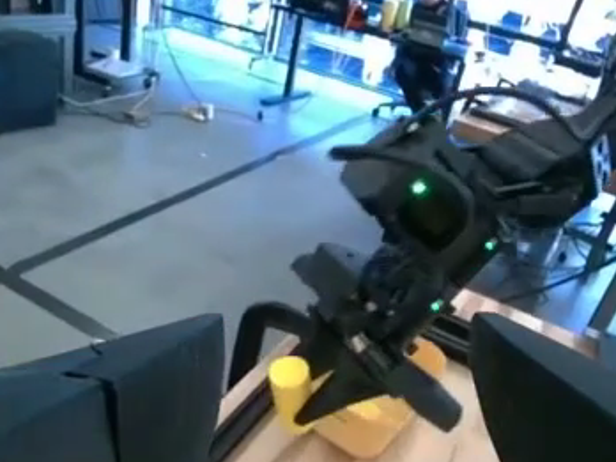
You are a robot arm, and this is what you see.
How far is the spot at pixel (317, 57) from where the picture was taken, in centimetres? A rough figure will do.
490 cm

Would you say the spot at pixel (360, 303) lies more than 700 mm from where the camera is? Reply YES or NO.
NO

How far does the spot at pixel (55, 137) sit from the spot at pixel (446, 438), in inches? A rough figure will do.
127 in

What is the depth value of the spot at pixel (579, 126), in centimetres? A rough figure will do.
43 cm

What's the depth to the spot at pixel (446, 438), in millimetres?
586 mm

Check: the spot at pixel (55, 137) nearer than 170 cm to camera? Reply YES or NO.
NO

